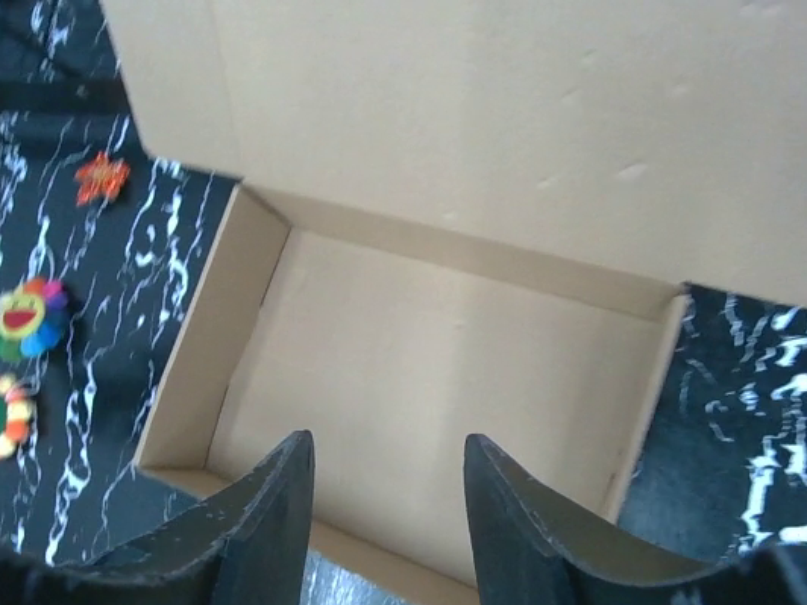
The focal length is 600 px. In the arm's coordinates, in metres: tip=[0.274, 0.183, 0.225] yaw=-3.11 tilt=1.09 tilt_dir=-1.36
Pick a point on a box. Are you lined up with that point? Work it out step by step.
Box: pixel (484, 193)
Spot straight below the gripper: (510, 468)
Error right in the picture ≈ 0.006 m (measured in the arm's xy plane; from this camera angle, the point appears left of the landing spot)
Error up in the picture ≈ 0.131 m
Picture right, in the arm's axes = (cos(yaw), sin(yaw)) = (cos(-3.11), sin(-3.11)) = (-1.000, -0.032)
Picture up, in the arm's axes = (-sin(yaw), cos(yaw)) = (0.032, -1.000)
Move = error right × picture right + error up × picture up = 0.006 × (-1.000, -0.032) + 0.131 × (0.032, -1.000) = (-0.002, -0.131) m
Target = tip + move = (0.274, 0.183) + (-0.002, -0.131) = (0.272, 0.052) m
Length of the move = √((-0.002)² + (-0.131)²) = 0.131 m
Lined up (within 0.02 m)? 0.131 ≥ 0.02, so no
